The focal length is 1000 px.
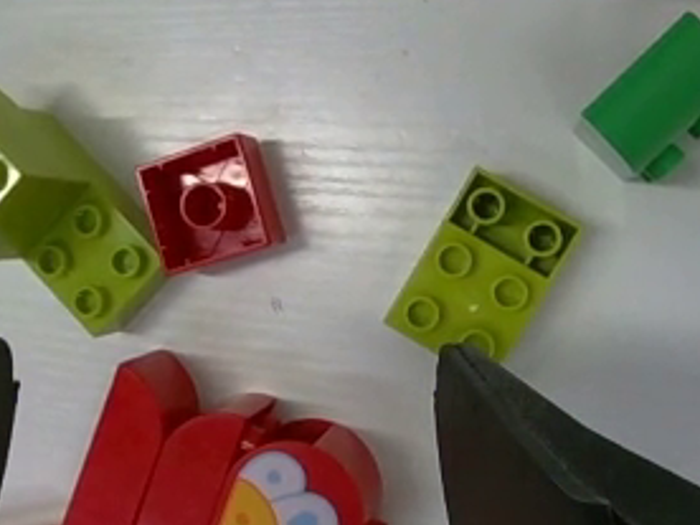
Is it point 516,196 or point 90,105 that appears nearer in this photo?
point 516,196

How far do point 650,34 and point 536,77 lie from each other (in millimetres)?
31

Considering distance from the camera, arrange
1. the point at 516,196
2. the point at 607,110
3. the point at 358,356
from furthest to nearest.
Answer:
the point at 358,356 → the point at 516,196 → the point at 607,110

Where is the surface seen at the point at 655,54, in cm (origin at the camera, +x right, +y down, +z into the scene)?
(6.7, -4.6, 22.4)

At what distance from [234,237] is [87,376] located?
0.225 ft

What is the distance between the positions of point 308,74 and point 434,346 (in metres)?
0.085

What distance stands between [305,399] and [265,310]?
28mm

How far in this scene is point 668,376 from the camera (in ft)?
0.884

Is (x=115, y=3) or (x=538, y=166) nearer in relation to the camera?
(x=538, y=166)

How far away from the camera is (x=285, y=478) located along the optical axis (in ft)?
0.844

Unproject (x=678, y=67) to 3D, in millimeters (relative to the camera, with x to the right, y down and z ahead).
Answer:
(72, -43, 224)

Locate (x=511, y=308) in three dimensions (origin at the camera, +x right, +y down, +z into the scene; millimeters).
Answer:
(40, 11, 254)

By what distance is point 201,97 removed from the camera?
289 mm

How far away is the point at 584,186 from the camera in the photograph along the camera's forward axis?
0.271 meters

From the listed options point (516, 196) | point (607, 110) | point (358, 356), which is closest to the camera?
point (607, 110)

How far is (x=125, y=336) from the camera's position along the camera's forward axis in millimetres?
297

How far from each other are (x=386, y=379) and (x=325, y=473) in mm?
38

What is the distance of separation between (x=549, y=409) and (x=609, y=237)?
0.164m

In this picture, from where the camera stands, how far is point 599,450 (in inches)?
4.05

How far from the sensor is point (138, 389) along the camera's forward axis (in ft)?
0.865

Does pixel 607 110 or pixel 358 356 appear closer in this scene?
pixel 607 110

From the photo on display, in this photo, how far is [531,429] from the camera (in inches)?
4.25

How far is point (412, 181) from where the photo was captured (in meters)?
0.279
